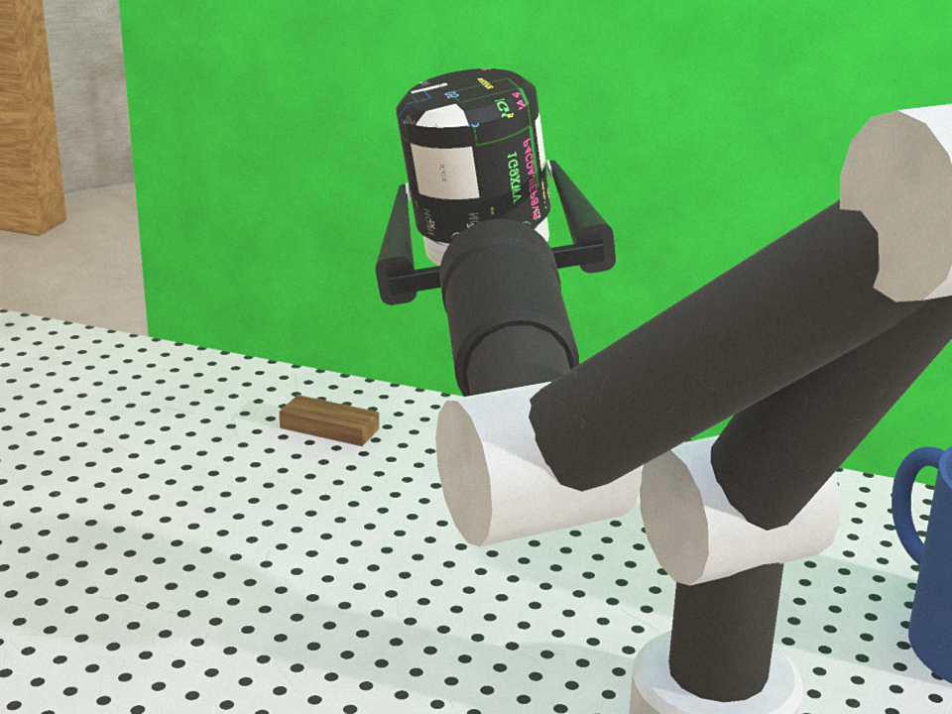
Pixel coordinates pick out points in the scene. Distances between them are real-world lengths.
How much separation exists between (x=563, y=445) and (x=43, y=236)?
2675 mm

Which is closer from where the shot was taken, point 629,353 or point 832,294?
point 832,294

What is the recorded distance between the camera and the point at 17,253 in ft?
9.661

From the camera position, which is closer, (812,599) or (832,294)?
(832,294)

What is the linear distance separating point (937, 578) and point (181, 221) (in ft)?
2.614

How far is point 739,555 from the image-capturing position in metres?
0.588

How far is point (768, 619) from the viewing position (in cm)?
62.1

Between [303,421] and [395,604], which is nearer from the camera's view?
[395,604]

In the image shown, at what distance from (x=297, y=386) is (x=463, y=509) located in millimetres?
417

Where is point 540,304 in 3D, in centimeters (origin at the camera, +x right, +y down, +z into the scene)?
(2.8, -2.3, 63.3)

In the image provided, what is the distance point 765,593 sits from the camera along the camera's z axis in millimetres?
612

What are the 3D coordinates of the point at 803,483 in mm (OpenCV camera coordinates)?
(124, 48, 555)

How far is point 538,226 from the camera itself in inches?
32.93

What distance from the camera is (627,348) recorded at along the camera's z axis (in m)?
0.520

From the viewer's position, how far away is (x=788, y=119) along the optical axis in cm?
106.6

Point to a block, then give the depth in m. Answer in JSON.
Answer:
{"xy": [329, 419], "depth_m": 0.898}

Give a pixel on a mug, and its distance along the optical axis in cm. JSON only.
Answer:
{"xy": [935, 557], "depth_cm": 69.5}

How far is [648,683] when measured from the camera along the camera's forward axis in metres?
0.644

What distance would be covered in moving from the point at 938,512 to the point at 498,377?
0.789 ft
